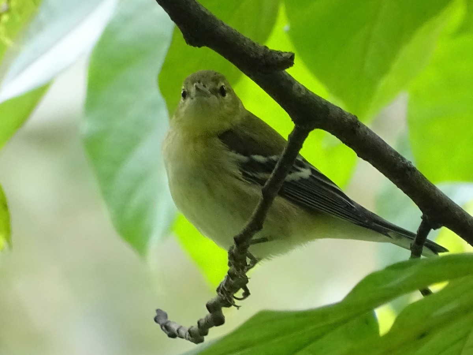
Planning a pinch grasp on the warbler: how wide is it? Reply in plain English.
I'd put it at 5.0 centimetres.

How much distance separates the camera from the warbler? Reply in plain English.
About 31.1 centimetres.

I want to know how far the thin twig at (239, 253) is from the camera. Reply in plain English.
It's 23.4 centimetres away.

